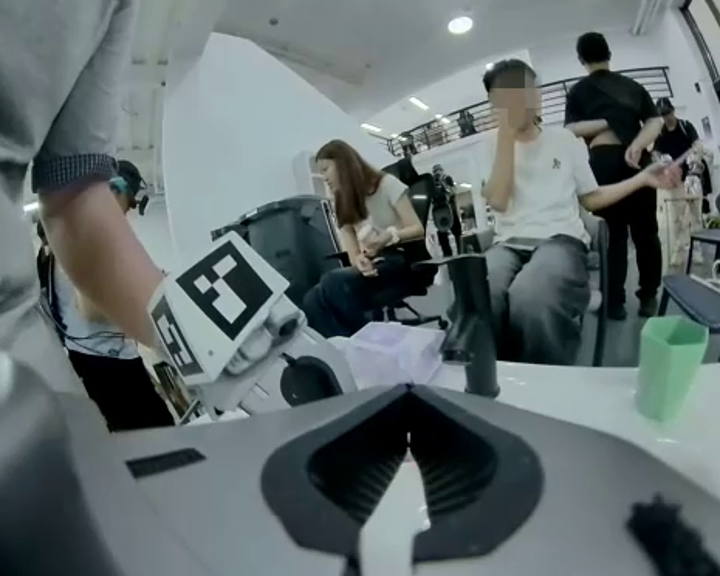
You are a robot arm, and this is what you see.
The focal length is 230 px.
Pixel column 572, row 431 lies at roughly 0.053 metres from the camera.
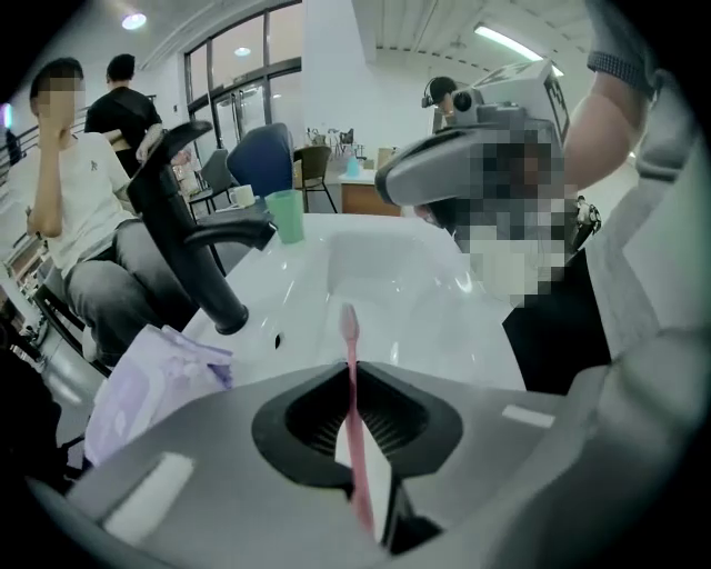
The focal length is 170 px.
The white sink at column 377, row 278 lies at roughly 0.391 metres from the camera.
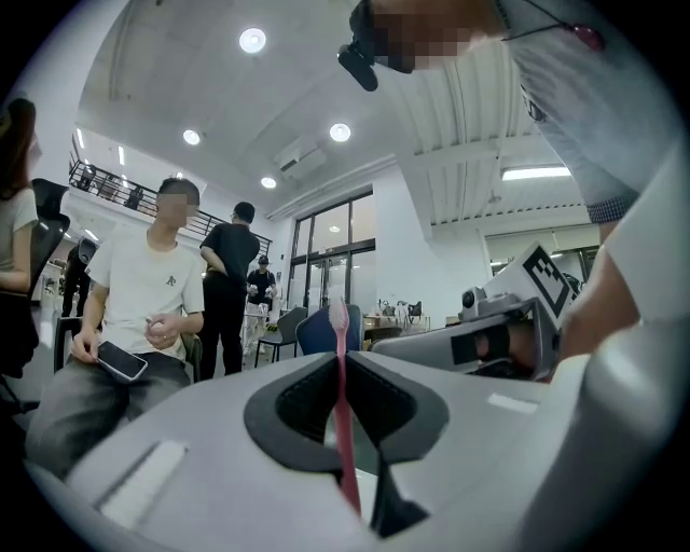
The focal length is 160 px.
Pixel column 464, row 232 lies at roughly 2.872 metres from the camera.
